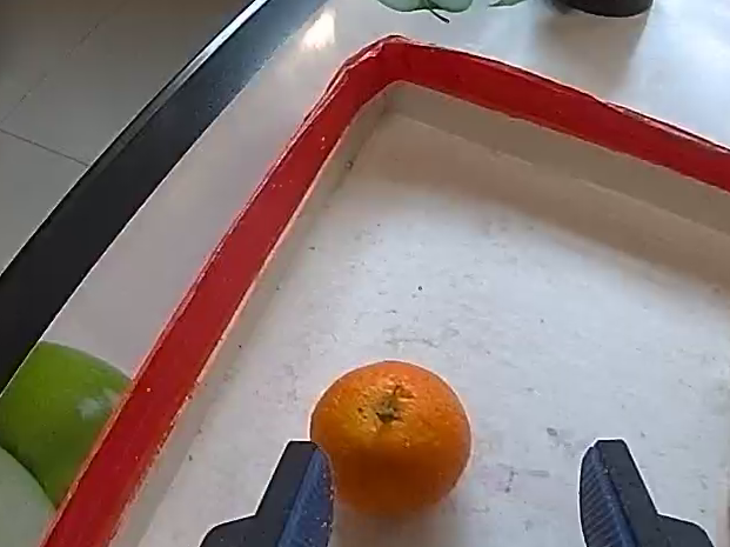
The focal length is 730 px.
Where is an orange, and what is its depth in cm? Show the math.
Position in the image: (388, 427)
Edge pixels: (362, 366), (425, 507)
Size in the image = √((425 − 362)² + (507 − 366)²) = 154 px
Real size ≈ 3.4 cm
Distance = focal length × real size / size in the image = 730 × 3.4 / 154 = 16.1 cm
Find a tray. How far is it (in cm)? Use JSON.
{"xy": [584, 262], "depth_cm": 21.4}
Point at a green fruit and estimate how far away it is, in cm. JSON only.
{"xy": [62, 395], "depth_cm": 15.5}
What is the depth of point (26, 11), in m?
1.41
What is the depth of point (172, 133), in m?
0.23
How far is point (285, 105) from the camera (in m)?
0.21
